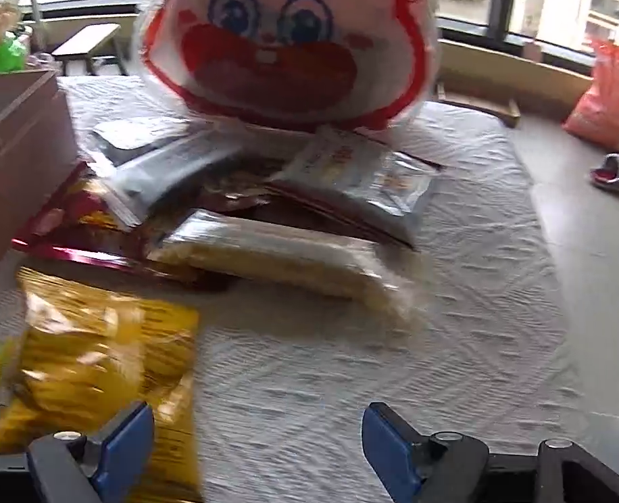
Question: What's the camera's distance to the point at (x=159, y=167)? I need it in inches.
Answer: 10.9 inches

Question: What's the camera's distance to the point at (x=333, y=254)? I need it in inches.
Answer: 9.2 inches

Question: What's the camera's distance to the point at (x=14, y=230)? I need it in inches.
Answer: 10.4 inches

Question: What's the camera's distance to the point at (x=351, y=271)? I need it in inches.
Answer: 9.1 inches

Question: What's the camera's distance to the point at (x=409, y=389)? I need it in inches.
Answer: 8.2 inches

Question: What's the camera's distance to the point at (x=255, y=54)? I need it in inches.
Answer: 12.7 inches

